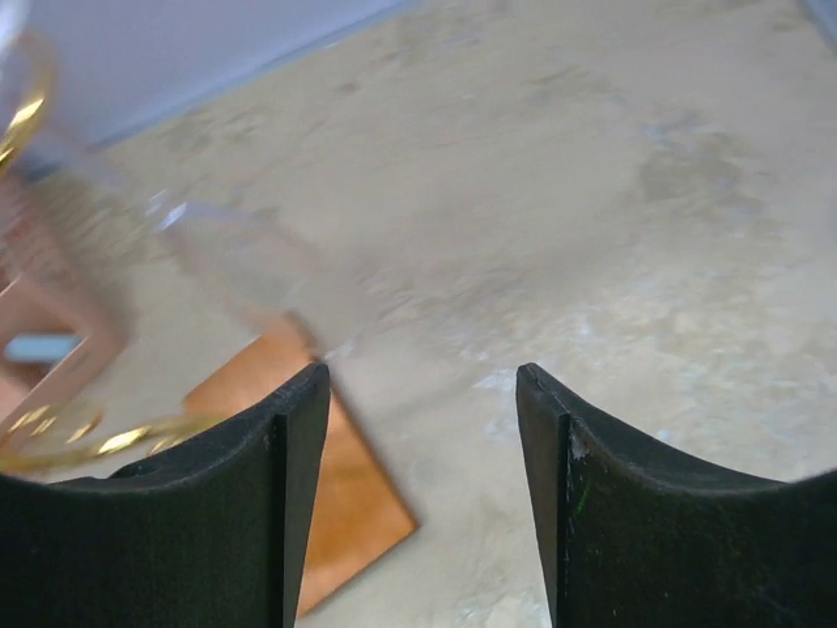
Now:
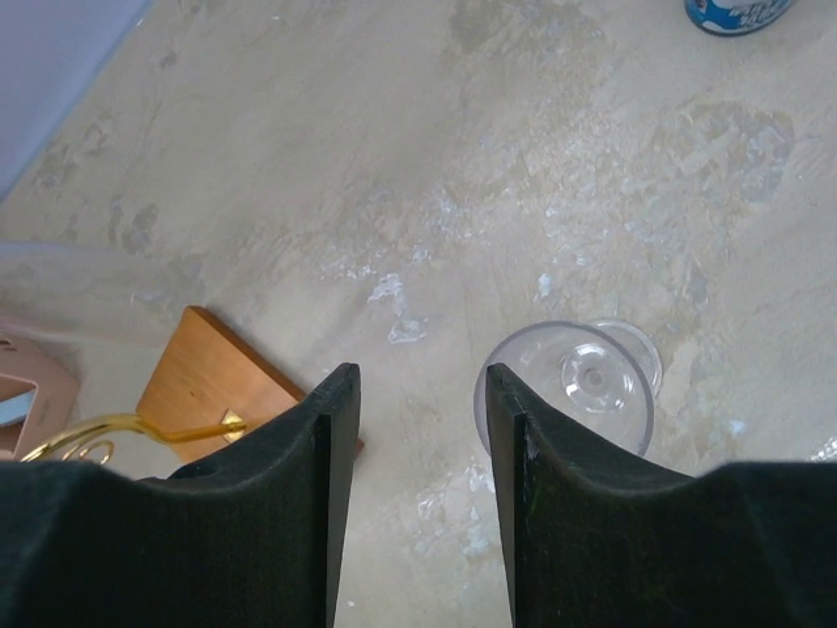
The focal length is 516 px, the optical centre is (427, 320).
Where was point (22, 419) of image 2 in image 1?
[52, 361]
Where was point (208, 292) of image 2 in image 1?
[306, 311]
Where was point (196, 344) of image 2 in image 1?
[279, 360]
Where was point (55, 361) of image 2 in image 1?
[106, 314]
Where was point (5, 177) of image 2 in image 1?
[132, 122]
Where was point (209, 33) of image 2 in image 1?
[398, 81]
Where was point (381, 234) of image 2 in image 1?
[509, 329]
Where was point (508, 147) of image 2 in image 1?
[662, 299]
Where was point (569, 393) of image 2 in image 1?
hidden
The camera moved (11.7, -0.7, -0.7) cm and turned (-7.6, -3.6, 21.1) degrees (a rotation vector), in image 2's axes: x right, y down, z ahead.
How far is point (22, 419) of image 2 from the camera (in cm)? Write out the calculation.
Match in image 1: (52, 361)
Lens distortion: small
Without the rotation = (52, 361) rotated by (7.6, 3.6, -21.1) degrees = (130, 413)
Disparity in x = 130 - 22 = 108 px
Pixels from centre = 130 - 427 = -297 px
Depth = (focal length · move right - pixels from centre · move ahead) / disparity = (516 · 11.7 - (-297) · (-0.7)) / 108 = (6037.2 - 207.9) / 108 = 5829.3 / 108 = 54.0 cm
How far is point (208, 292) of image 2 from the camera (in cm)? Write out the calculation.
Match in image 1: (306, 311)
Lens distortion: small
Without the rotation = (306, 311) rotated by (7.6, 3.6, -21.1) degrees = (331, 282)
Disparity in x = 331 - 208 = 123 px
Pixels from centre = 331 - 427 = -96 px
Depth = (focal length · move right - pixels from centre · move ahead) / disparity = (516 · 11.7 - (-96) · (-0.7)) / 123 = (6037.2 - 67.2) / 123 = 5970 / 123 = 48.5 cm
